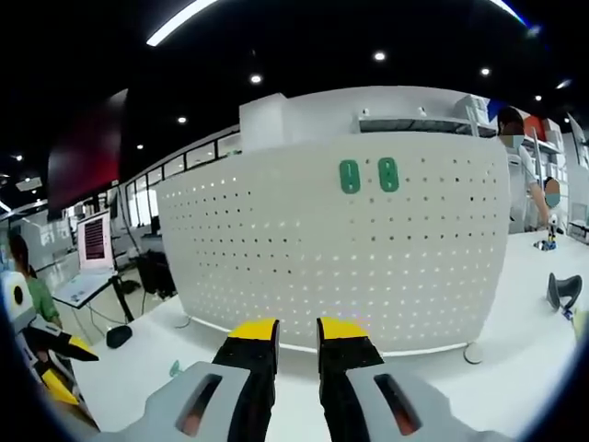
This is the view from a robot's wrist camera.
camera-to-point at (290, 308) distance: 0.3 metres.
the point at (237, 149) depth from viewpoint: 3.4 metres.
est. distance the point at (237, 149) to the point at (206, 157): 0.9 metres.
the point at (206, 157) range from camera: 3.7 metres.
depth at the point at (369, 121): 1.8 metres.
